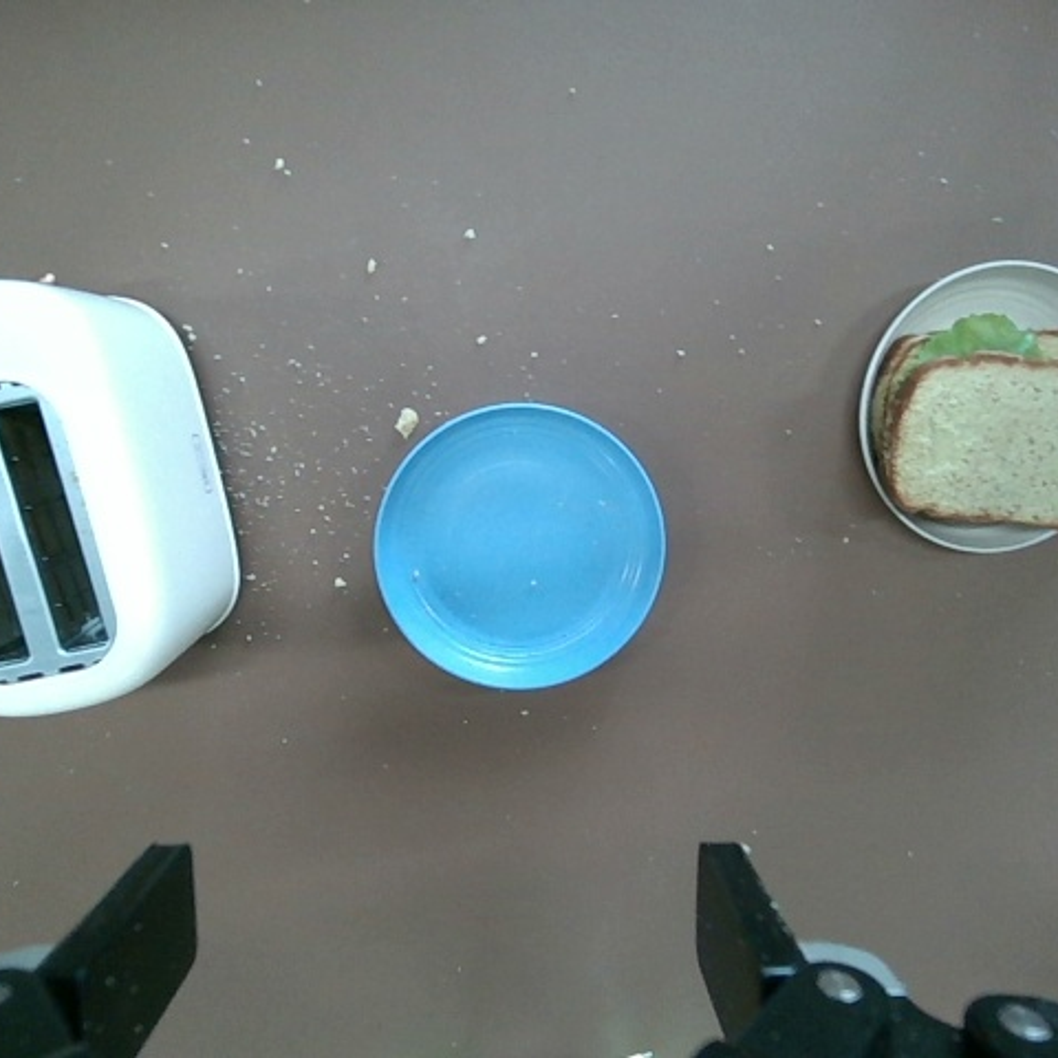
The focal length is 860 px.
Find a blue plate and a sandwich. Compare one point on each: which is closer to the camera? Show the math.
Blue plate: pixel (519, 538), depth ≈ 59.9 cm
Sandwich: pixel (992, 424), depth ≈ 54.2 cm
Depths: 54.2 < 59.9
Answer: sandwich
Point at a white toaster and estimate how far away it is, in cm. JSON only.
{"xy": [27, 419], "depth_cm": 43.7}
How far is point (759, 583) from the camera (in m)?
0.620
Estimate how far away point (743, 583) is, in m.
0.619
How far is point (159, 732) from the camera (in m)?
0.615
